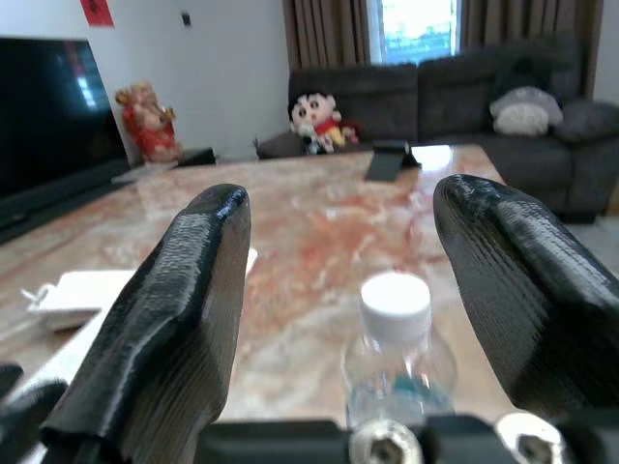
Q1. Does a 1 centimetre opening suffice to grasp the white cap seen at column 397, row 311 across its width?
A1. Nope.

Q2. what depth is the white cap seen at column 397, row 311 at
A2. 161 millimetres.

